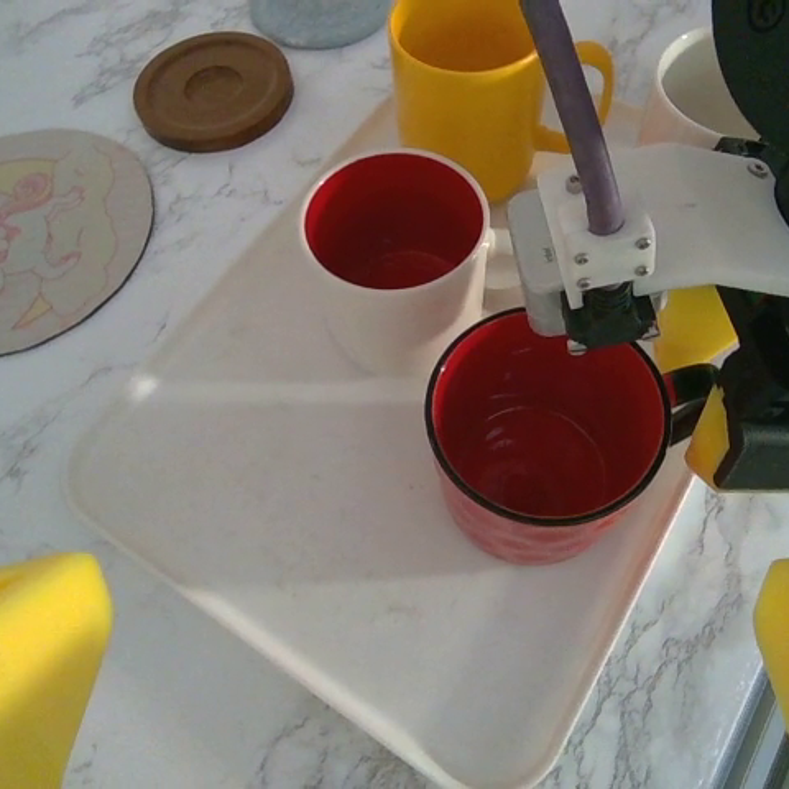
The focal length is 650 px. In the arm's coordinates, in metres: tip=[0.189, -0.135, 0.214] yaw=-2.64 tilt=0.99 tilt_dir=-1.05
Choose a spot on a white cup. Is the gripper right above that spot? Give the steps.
White cup: at (395, 247)
Where the gripper would land: (452, 677)
Offset right in the picture ~ -0.029 m
Offset up in the picture ~ 0.219 m
Picture right, in the arm's axes = (cos(yaw), sin(yaw)) = (cos(-2.64), sin(-2.64)) = (-0.877, -0.481)
Picture up, in the arm's axes = (-sin(yaw), cos(yaw)) = (0.481, -0.877)
Move = offset right * picture right + offset up * picture up = -0.029 * (-0.877, -0.481) + 0.219 * (0.481, -0.877) = (0.131, -0.178) m
Goal = tip + move = (0.189, -0.135) + (0.131, -0.178) = (0.320, -0.313) m
Distance to move = sqrt(0.131**2 + (-0.178)**2) = 0.221 m
Lined up (within 0.02 m)? 0.221 >= 0.02, so no
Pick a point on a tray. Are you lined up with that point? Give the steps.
Tray: at (230, 526)
Where the gripper would land: (452, 677)
Offset right in the picture ~ -0.105 m
Offset up in the picture ~ 0.066 m
Picture right, in the arm's axes = (cos(yaw), sin(yaw)) = (cos(-2.64), sin(-2.64)) = (-0.877, -0.481)
Picture up, in the arm's axes = (-sin(yaw), cos(yaw)) = (0.481, -0.877)
Move = offset right * picture right + offset up * picture up = -0.105 * (-0.877, -0.481) + 0.066 * (0.481, -0.877) = (0.124, -0.007) m
Goal = tip + move = (0.189, -0.135) + (0.124, -0.007) = (0.313, -0.142) m
Distance to move = sqrt(0.124**2 + (-0.007)**2) = 0.124 m
Lined up (within 0.02 m)? 0.124 >= 0.02, so no
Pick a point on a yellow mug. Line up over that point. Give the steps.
Yellow mug: at (477, 74)
Where the gripper would land: (452, 677)
Offset right in the picture ~ 0.016 m
Offset up in the picture ~ 0.250 m
Picture right, in the arm's axes = (cos(yaw), sin(yaw)) = (cos(-2.64), sin(-2.64)) = (-0.877, -0.481)
Picture up, in the arm's axes = (-sin(yaw), cos(yaw)) = (0.481, -0.877)
Move = offset right * picture right + offset up * picture up = 0.016 * (-0.877, -0.481) + 0.250 * (0.481, -0.877) = (0.106, -0.227) m
Goal = tip + move = (0.189, -0.135) + (0.106, -0.227) = (0.295, -0.362) m
Distance to move = sqrt(0.106**2 + (-0.227)**2) = 0.251 m
Already lined up (within 0.02 m)? 0.251 >= 0.02, so no
